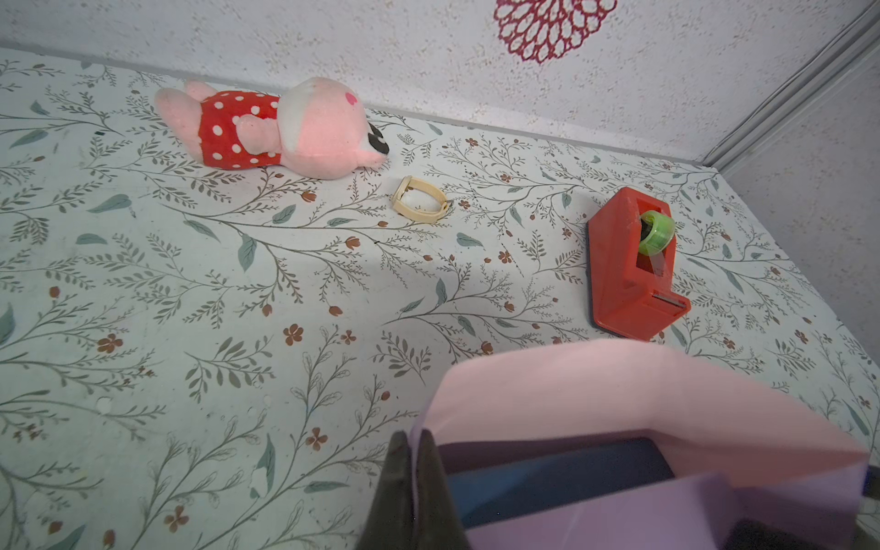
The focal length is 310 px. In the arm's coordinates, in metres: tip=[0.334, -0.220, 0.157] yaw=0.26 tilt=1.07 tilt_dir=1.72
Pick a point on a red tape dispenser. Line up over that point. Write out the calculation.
Red tape dispenser: at (637, 306)
Spot straight below the gripper: (365, 475)
Gap right in the image ≈ 0.241 m
Gap up in the image ≈ 0.125 m
Image right, in the arm's axes = (cos(yaw), sin(yaw)) = (cos(0.26), sin(0.26)) = (0.966, 0.257)
Image up, in the arm's axes = (-sin(yaw), cos(yaw)) = (-0.257, 0.966)
Move = gap right * image right + gap up * image up = 0.241 * (0.966, 0.257) + 0.125 * (-0.257, 0.966) = (0.201, 0.183) m
Target = tip + move = (0.334, -0.220) + (0.201, 0.183) = (0.535, -0.037) m
Distance to move = sqrt(0.201^2 + 0.183^2) = 0.272 m
Lined up before the move (within 0.02 m)? 0.272 >= 0.02, so no
